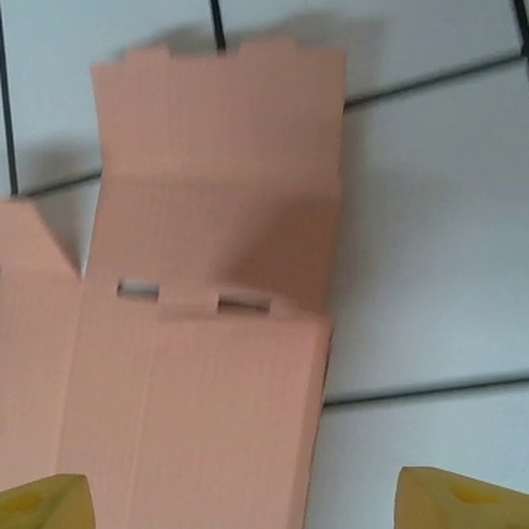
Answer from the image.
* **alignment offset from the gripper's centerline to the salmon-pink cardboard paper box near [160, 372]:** Left: 28 mm, down: 50 mm
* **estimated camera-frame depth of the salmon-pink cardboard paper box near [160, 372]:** 214 mm
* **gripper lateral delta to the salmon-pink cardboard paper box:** Left: 28 mm
